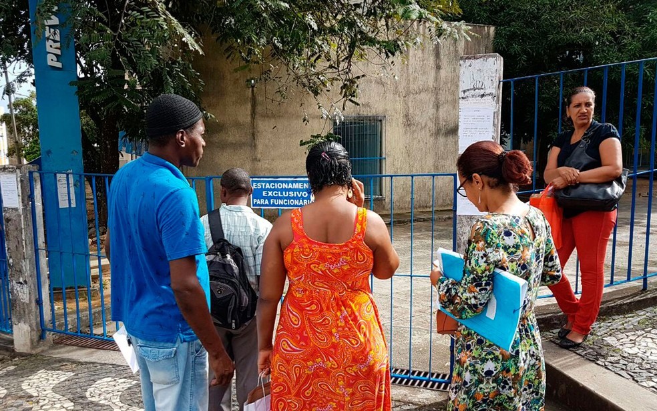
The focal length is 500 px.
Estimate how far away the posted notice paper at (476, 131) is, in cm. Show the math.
Endpoints: (461, 106), (461, 153)
Actual size ≈ 27.9 cm
Size in the image = 153 − 106 = 47 px
Distance from the camera = focal length × actual size / size in the image = 500 × 27.9 / 47 = 296.8 cm
